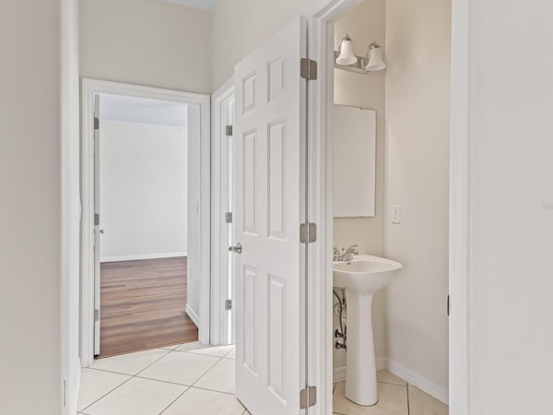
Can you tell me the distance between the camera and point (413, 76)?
92.9 inches

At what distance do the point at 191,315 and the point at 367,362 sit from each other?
2131 millimetres

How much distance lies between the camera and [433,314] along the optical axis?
2250 mm

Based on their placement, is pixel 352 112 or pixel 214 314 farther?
pixel 214 314

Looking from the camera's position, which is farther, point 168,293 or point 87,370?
point 168,293

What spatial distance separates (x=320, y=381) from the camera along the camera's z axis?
1.62 metres

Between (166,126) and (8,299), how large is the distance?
22.3ft

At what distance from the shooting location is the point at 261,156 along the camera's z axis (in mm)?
1902

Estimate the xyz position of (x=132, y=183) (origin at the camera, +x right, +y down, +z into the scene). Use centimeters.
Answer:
(-282, -46, 709)

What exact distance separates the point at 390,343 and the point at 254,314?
3.80 feet

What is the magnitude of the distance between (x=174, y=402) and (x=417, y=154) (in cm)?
217

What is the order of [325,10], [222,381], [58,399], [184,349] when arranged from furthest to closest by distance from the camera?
[184,349], [222,381], [325,10], [58,399]

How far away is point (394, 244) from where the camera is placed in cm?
253

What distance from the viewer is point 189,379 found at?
8.12 ft

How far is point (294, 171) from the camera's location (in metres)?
1.62

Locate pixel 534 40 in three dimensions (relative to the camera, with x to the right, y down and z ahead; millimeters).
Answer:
(572, -371, 788)

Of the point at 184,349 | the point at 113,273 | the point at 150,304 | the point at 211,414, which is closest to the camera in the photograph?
the point at 211,414

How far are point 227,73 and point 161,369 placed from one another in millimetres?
2242

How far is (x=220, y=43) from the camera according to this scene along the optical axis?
2.89m

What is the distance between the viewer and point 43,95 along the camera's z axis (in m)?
1.05

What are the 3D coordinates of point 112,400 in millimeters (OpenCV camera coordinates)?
(-992, 1171, 2206)

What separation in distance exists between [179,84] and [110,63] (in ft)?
1.74
